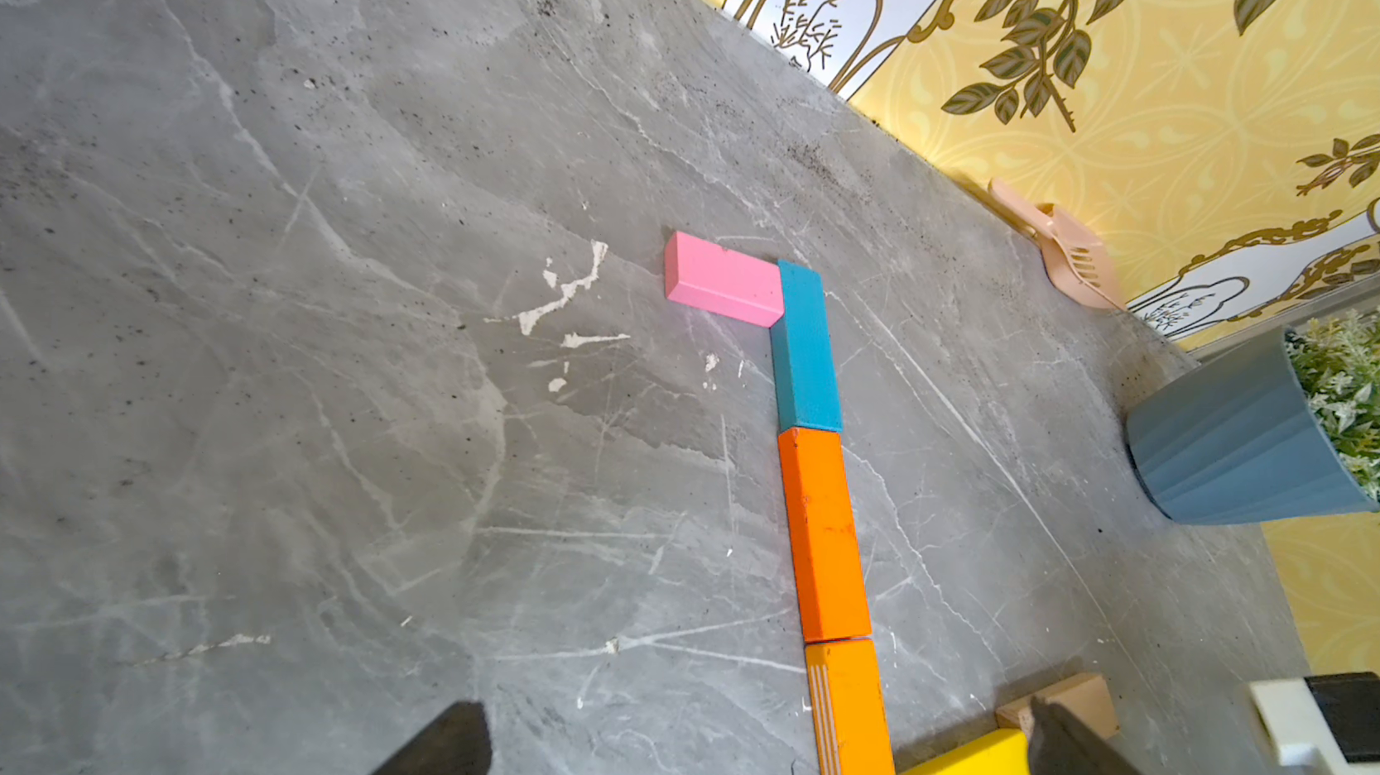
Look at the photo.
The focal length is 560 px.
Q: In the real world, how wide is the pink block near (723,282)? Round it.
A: About 0.03 m.
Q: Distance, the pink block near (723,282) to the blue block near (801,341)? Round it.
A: About 0.05 m.
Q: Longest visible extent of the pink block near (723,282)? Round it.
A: About 0.06 m.
